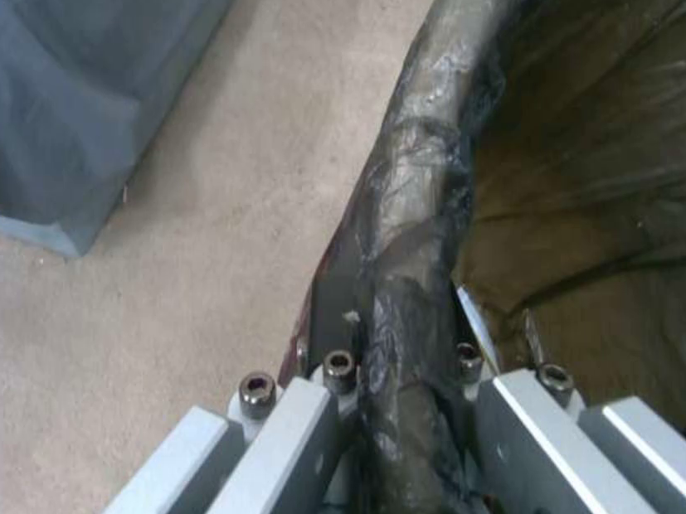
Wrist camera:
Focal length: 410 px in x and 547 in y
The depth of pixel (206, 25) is 70.7 cm.
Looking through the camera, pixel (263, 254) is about 57.9 cm away.
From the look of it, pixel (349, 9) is 83.0 cm from the camera.
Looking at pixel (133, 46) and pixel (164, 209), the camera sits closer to pixel (133, 46).
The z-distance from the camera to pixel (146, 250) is 57.7 cm.
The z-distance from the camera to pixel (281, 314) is 53.9 cm.
